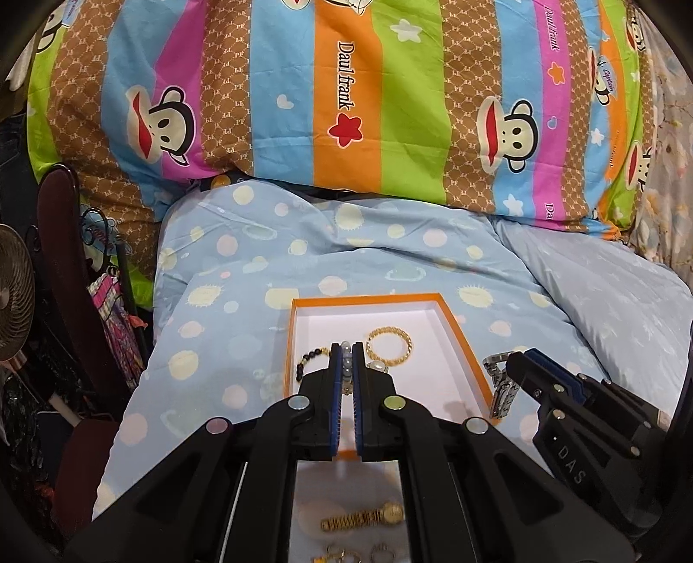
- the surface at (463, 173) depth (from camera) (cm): 52.2
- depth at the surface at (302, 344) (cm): 32.0
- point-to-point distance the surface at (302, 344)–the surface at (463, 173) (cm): 49.4
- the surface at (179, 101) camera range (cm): 37.5
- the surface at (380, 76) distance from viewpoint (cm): 40.0
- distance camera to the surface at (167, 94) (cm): 33.5
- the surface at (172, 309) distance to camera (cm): 45.5
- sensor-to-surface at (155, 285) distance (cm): 45.7
